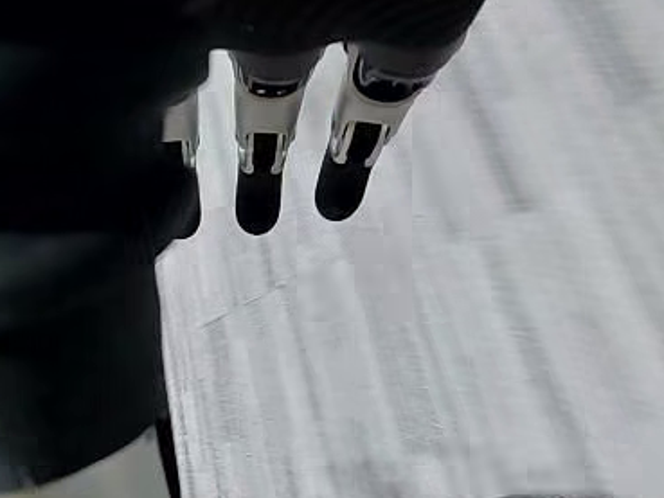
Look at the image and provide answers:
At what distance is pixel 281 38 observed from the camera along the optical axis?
0.249 feet

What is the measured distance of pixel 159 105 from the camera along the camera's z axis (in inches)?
2.24

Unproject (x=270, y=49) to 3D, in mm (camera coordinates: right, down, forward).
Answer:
(-9, -27, 78)

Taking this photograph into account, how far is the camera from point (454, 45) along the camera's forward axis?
9.2cm

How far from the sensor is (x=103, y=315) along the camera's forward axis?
0.176ft

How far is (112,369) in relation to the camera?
55 mm

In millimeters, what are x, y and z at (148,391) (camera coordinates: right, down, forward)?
(-22, 17, 61)

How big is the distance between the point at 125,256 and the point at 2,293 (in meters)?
0.013

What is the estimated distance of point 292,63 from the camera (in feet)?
0.371

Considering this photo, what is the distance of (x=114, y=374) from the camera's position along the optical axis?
5.6cm

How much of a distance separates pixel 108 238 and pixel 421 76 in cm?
7.9

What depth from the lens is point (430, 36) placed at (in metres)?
0.085

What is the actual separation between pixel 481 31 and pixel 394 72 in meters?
0.597

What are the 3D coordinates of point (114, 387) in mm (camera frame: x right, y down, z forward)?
(-24, 16, 56)

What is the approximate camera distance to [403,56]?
102mm
